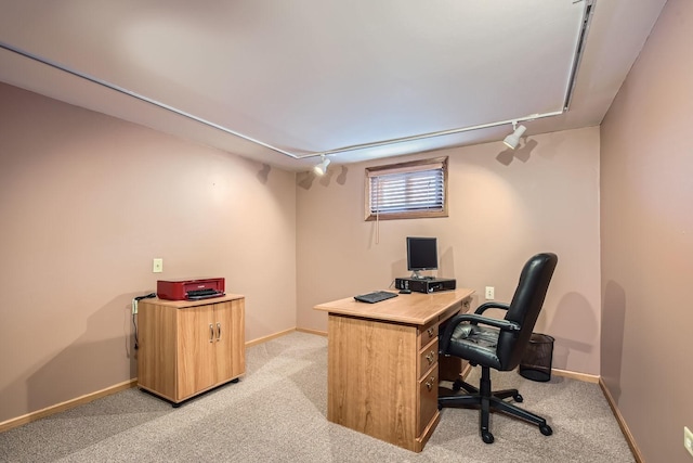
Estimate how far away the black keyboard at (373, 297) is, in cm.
247.3
